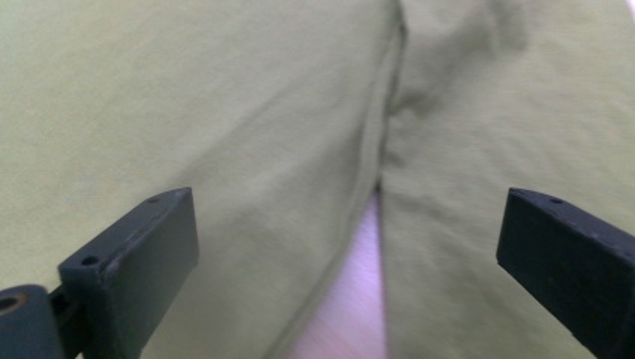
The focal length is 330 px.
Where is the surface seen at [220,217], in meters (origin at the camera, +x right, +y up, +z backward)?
(-0.035, -0.014, -0.117)

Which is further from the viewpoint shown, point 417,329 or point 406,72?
point 406,72

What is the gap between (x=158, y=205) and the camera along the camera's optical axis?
77 millimetres

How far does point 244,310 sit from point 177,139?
0.242 ft

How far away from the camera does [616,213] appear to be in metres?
0.121

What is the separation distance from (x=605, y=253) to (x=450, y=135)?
83mm

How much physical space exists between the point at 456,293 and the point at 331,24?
136 mm

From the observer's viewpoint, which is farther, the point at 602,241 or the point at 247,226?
the point at 247,226

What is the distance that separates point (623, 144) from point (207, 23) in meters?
0.197

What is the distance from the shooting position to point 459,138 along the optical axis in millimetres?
136

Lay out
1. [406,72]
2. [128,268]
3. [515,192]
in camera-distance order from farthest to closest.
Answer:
1. [406,72]
2. [515,192]
3. [128,268]

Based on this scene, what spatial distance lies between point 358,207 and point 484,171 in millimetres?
53

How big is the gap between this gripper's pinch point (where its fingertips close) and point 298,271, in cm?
2.9

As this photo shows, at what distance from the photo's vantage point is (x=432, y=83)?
14.8 centimetres

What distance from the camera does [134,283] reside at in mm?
62

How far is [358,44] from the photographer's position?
0.525ft

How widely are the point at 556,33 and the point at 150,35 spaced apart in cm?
20.6

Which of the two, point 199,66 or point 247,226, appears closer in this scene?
point 247,226

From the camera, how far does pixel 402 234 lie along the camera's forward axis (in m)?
0.117

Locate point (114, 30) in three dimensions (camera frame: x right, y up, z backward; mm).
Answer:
(-101, 74, -162)

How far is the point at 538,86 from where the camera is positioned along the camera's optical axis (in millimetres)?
150

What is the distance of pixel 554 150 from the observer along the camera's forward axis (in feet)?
0.438

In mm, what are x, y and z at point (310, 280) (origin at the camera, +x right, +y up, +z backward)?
(-2, -34, -108)

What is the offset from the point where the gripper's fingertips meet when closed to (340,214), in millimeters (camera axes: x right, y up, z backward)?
(0, -6, -5)

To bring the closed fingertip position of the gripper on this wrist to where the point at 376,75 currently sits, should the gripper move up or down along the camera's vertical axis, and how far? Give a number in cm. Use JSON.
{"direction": "up", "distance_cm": 5.5}

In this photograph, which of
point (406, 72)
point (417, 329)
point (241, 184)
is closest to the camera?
point (417, 329)

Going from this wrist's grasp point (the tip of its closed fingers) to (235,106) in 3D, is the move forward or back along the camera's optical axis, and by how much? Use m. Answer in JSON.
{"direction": "forward", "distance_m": 0.029}
